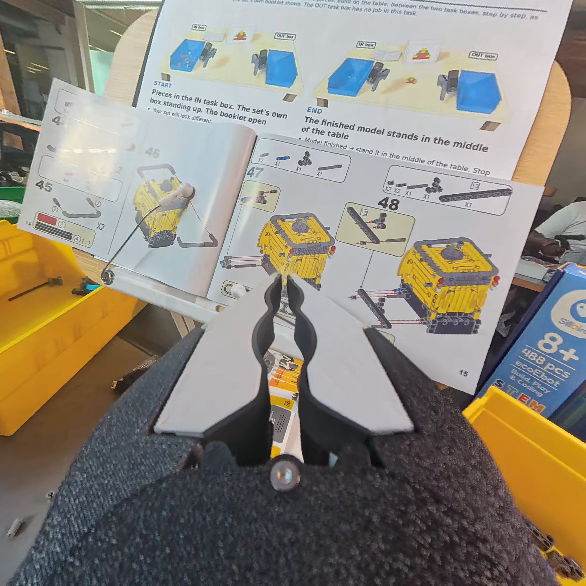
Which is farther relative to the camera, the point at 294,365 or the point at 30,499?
the point at 294,365

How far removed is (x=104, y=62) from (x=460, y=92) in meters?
6.71

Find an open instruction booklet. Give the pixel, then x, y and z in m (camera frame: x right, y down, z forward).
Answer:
[348,259], at (0.037, -0.022, 0.180)

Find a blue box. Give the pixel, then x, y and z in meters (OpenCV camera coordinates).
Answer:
[555,345], at (0.261, 0.053, 0.269)

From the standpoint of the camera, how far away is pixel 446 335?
0.535ft

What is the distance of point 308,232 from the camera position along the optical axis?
187mm

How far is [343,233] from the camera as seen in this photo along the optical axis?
18.2 centimetres

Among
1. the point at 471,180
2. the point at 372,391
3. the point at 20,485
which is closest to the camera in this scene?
the point at 372,391

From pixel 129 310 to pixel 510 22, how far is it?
0.48 meters

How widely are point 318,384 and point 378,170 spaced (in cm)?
15.6

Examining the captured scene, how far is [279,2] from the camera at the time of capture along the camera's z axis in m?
0.21

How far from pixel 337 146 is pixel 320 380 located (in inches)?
6.75

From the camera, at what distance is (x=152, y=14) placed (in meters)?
0.23

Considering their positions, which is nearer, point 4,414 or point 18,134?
point 4,414

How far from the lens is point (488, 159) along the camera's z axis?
0.554 ft

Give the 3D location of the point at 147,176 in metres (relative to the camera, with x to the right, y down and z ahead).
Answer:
(-0.117, -0.093, 0.217)

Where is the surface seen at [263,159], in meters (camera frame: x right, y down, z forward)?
(-0.021, -0.096, 0.196)

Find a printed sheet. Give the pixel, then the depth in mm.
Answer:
[348, 69], 191 mm

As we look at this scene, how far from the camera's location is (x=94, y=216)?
22.4 centimetres

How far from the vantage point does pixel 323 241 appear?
0.605 feet
